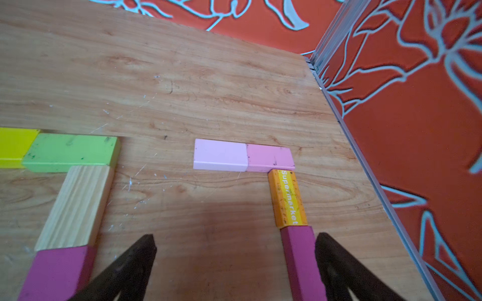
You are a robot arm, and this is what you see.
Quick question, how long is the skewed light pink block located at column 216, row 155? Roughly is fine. Roughly 6 cm
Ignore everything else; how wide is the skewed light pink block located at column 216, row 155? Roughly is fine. Roughly 3 cm
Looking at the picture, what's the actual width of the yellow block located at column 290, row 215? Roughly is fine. Roughly 3 cm
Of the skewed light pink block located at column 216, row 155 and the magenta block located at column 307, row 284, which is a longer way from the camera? The skewed light pink block
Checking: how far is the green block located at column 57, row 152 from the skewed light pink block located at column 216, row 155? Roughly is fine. Roughly 14 cm
